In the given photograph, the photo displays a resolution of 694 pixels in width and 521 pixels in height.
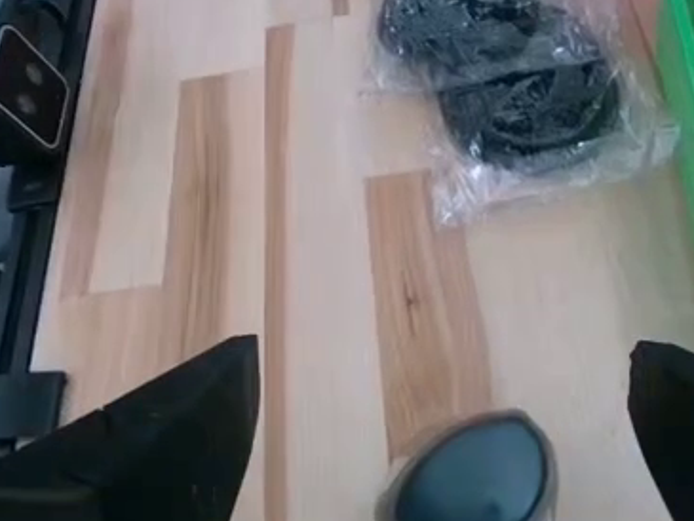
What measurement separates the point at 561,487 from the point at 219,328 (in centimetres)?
14.0

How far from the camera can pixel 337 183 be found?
0.268 meters

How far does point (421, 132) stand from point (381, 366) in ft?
0.347

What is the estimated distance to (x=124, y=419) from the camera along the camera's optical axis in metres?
0.075

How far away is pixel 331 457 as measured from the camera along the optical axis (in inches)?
8.62

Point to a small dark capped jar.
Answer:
(476, 493)

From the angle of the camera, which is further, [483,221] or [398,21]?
[398,21]

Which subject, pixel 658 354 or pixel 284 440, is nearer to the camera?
pixel 658 354

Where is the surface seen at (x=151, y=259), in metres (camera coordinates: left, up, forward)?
(0.083, 0.000, 0.270)

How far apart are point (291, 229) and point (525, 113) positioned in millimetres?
110

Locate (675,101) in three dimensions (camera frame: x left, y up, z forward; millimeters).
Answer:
(-125, 60, 225)

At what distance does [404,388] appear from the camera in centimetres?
22.4

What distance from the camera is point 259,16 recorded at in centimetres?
32.2

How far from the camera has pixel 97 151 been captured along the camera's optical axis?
0.996ft

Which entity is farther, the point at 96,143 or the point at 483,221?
the point at 96,143

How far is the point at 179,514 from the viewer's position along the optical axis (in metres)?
0.077

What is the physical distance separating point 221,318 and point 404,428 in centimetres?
8.6

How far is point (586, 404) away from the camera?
0.208 m
